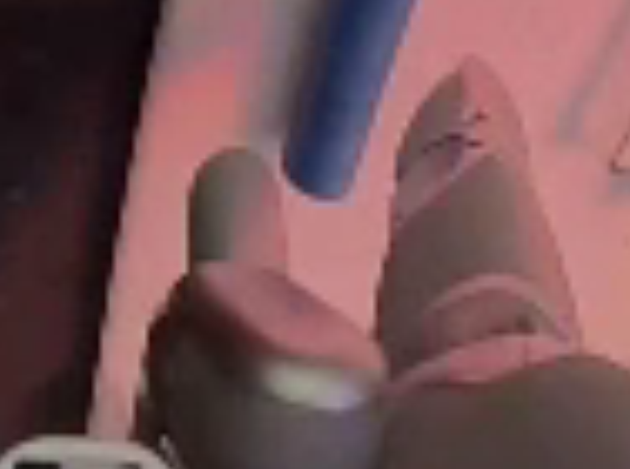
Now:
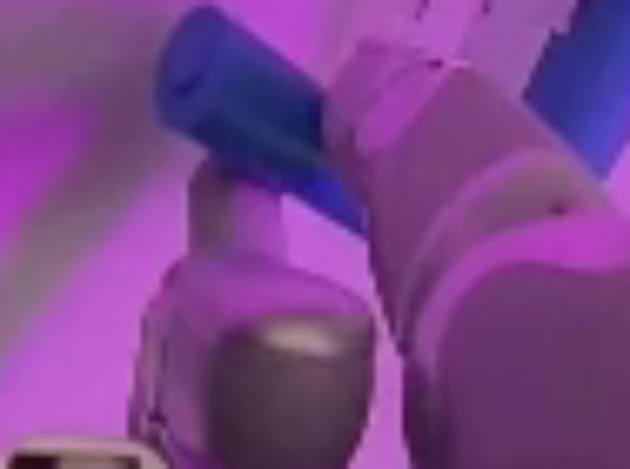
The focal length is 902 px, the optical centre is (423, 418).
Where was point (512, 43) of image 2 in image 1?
out of view
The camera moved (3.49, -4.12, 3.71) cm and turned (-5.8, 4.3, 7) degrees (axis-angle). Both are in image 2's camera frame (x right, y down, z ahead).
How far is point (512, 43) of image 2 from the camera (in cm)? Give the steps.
In image 1: out of view, so can't triangulate
Depth by eye ≈ 15.9 cm
